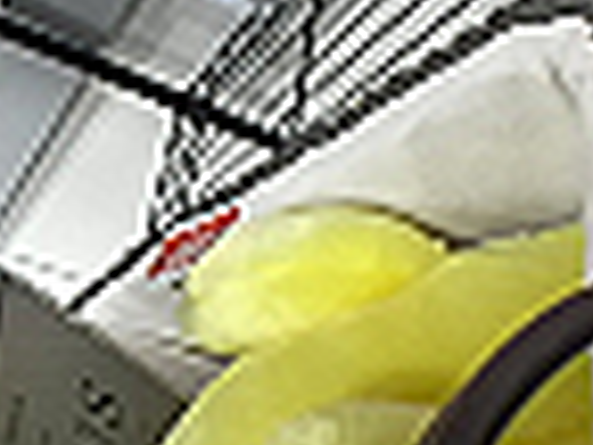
the surface at x=37, y=111 z-depth	0.980 metres.
the surface at x=201, y=103 distance from viewpoint	0.851 metres.
viewer distance to the surface at x=226, y=28	0.814 metres.
range to the surface at x=53, y=70	0.885 metres.
relative depth the surface at x=61, y=201 wrt the surface at x=193, y=70	0.450 metres.
the surface at x=4, y=37 observed depth	0.779 metres.
